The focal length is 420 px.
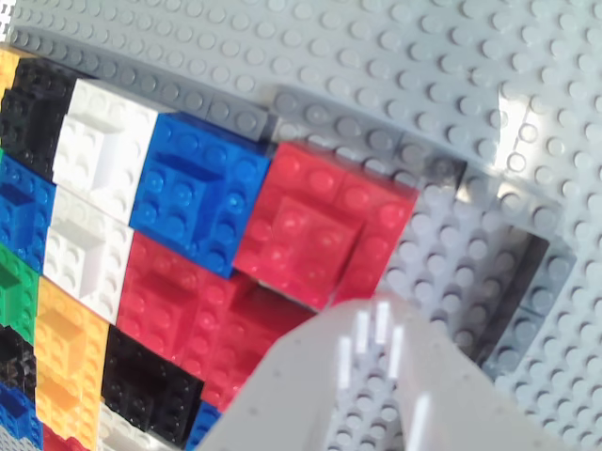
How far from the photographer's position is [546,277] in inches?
3.67

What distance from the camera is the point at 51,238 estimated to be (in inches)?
4.20

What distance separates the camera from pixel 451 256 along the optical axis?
4.46 inches

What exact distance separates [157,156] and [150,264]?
1.23 inches

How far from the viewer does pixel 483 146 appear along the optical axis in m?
0.108

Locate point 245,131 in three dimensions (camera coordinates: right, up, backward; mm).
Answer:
(-23, 18, -112)

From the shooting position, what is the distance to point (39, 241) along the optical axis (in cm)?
11.8

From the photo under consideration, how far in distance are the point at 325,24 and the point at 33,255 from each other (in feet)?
0.411

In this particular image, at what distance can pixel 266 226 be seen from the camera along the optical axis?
0.335 ft

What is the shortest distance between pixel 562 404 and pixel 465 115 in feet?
0.316

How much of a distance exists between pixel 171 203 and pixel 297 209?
0.108 ft

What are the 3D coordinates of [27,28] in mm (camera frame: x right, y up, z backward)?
(-128, 71, -134)

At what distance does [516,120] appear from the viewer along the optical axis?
10.5cm

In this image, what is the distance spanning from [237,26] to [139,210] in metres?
0.062

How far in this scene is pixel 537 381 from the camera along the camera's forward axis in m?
0.111

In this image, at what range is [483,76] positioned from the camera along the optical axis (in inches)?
4.13

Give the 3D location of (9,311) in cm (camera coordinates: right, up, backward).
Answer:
(-12.2, -4.4, -12.2)

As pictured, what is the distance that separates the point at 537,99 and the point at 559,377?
0.276 ft
